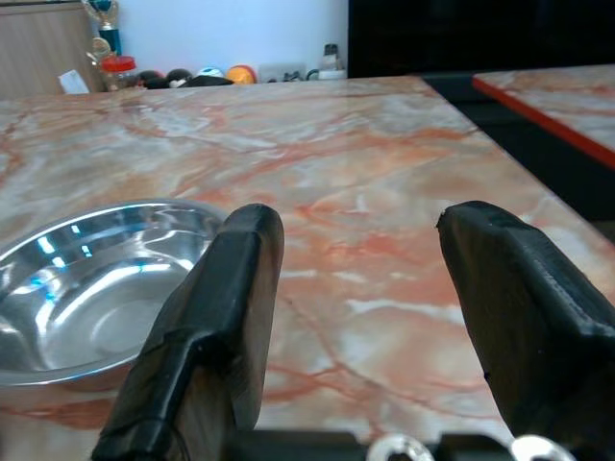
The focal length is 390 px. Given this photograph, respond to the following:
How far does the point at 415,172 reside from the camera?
409 mm

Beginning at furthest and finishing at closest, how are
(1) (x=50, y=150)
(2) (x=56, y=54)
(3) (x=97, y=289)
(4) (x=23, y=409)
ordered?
(2) (x=56, y=54) > (1) (x=50, y=150) > (3) (x=97, y=289) > (4) (x=23, y=409)

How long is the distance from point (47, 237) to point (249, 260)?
0.231 metres

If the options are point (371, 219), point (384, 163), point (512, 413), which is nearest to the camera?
point (512, 413)

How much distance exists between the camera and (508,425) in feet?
0.232

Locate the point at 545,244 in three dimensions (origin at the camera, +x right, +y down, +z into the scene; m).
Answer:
(0.042, 0.003, 0.069)

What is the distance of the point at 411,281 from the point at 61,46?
4.554 ft

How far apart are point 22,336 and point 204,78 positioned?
1.095 m

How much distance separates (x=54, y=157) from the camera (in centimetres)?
49.9

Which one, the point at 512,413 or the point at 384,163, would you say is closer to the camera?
the point at 512,413

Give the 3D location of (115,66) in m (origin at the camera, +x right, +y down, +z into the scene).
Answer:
(-0.608, -0.505, 1.216)

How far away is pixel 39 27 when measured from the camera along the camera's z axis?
1104 mm

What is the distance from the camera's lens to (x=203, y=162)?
0.458 metres

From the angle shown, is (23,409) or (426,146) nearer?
(23,409)

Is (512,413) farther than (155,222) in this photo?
No

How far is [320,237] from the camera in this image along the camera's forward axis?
0.310m

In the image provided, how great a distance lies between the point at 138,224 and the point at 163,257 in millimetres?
30

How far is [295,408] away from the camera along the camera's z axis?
186 millimetres

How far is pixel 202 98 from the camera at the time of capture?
77.0cm

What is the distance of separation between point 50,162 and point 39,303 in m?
0.332

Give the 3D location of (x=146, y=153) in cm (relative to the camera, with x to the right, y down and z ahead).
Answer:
(-20.8, -9.5, 49.8)

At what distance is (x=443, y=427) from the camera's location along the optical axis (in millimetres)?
173

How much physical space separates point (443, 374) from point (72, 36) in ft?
4.960
